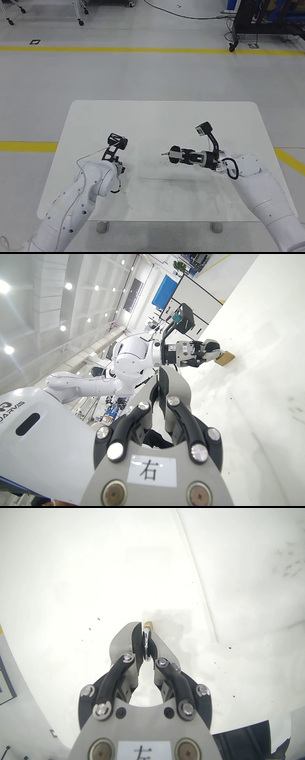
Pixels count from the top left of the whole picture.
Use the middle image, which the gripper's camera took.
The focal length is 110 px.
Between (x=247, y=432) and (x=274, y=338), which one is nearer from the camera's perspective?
(x=247, y=432)

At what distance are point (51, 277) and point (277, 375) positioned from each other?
418.9 centimetres

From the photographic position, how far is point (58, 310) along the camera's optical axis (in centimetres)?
313.0

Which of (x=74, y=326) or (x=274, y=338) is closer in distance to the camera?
(x=274, y=338)

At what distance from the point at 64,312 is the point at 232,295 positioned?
4.570 meters

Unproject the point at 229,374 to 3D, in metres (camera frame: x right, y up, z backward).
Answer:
(0.197, -0.001, -0.290)

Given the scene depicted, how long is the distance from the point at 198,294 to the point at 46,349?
14.723 feet

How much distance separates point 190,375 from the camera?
48.3 cm

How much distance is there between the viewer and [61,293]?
2900 millimetres

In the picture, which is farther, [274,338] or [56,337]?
[56,337]

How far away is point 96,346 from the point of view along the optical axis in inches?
209.19

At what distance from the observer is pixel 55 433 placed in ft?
1.040

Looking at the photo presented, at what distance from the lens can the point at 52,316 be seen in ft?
9.995

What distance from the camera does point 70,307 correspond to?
3.415 m

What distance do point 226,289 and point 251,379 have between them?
2.754 meters

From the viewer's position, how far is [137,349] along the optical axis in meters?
0.324

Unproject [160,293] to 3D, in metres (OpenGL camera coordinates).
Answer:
(0.130, 1.460, -2.026)

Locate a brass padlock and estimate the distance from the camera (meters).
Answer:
[226, 358], 0.305 meters
